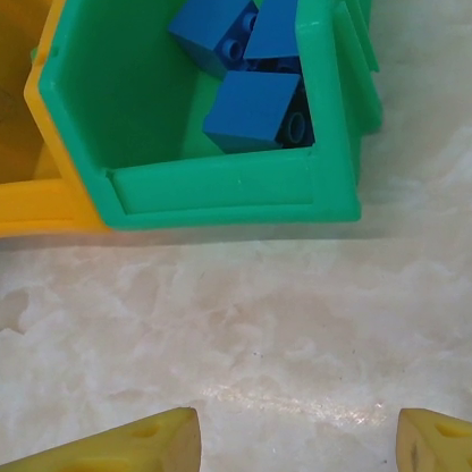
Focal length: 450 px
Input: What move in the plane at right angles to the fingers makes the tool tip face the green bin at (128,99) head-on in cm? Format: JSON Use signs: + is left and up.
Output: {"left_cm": 7.8, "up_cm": 5.1}
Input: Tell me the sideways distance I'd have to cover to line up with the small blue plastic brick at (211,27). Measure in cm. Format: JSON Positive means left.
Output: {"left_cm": 4.1}
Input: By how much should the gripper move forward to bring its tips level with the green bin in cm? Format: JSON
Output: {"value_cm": 15.0}
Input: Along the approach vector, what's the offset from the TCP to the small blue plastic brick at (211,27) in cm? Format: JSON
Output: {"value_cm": 17.4}
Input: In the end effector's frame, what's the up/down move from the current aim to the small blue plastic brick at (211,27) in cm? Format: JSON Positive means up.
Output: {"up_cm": 8.1}
